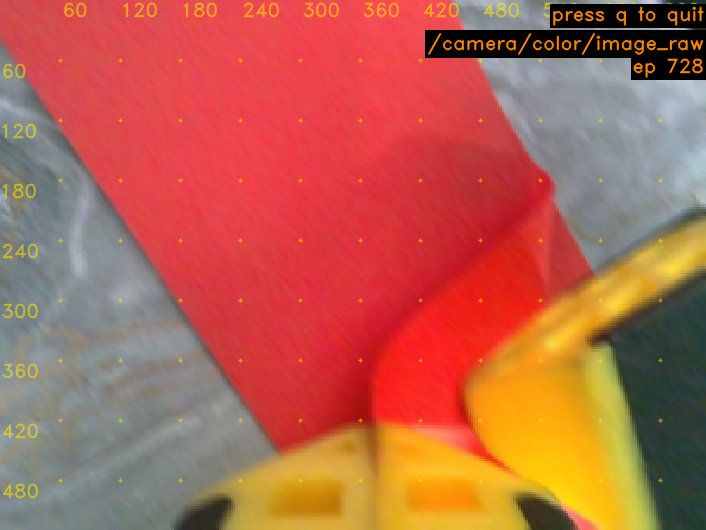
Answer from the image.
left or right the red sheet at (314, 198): left
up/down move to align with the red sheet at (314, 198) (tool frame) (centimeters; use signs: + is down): -4.5
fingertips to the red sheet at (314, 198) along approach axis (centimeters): 2.7
